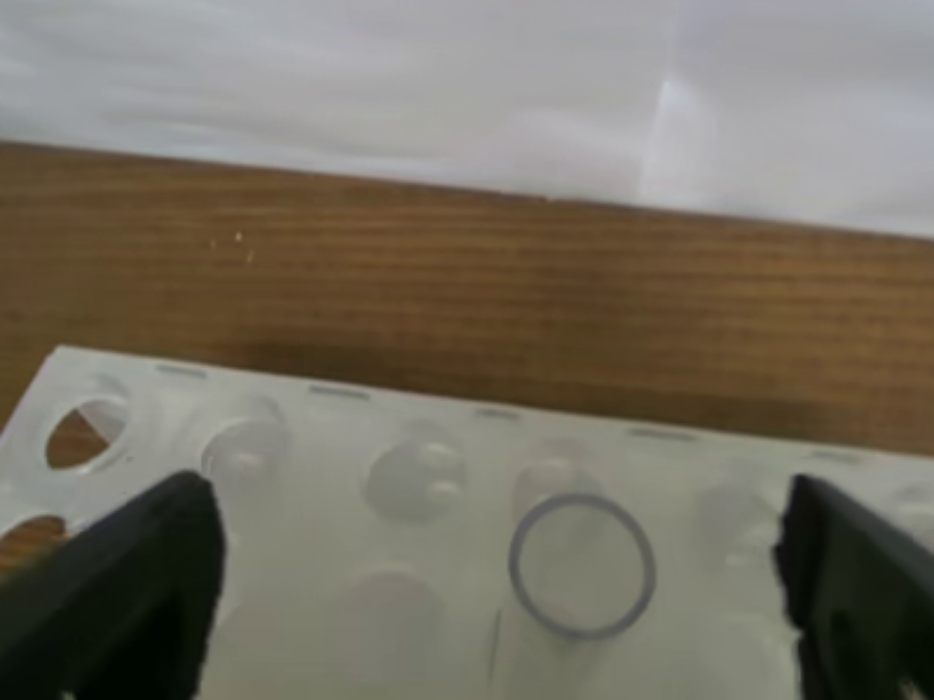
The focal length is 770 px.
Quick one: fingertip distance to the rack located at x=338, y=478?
4.5 cm
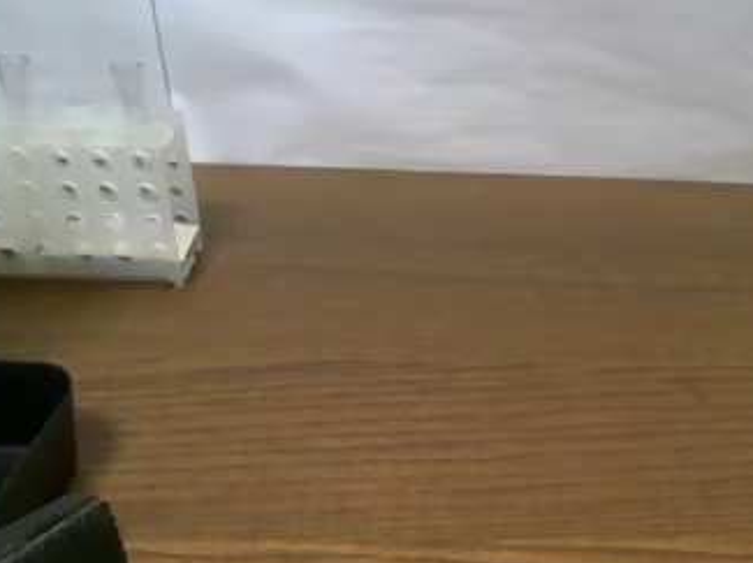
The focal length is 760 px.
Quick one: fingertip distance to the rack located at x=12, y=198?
43.4 cm
